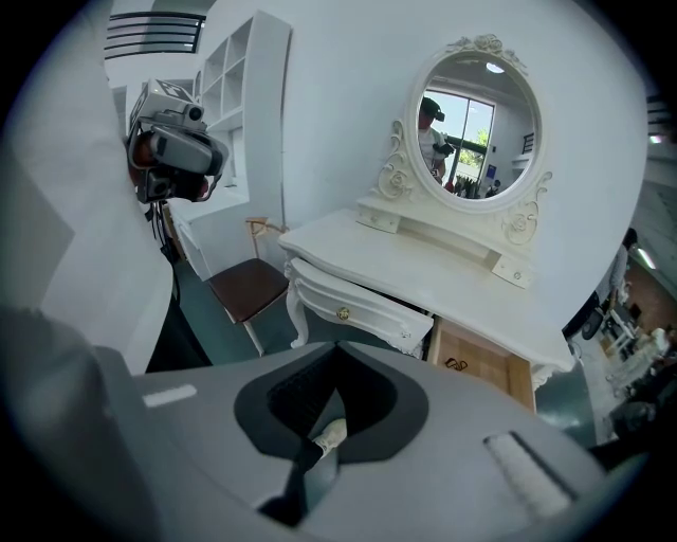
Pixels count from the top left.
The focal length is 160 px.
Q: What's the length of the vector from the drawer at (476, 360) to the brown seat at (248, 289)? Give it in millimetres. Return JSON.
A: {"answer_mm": 1004}
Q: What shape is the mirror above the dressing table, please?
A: Oval
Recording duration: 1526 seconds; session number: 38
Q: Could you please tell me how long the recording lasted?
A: The recording lasted 1526 seconds.
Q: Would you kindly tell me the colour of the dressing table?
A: Creamy white
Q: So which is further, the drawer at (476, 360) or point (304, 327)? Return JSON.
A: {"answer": "point (304, 327)"}
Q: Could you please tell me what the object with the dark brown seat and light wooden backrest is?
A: A chair
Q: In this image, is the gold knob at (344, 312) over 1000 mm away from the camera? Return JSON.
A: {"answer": false}
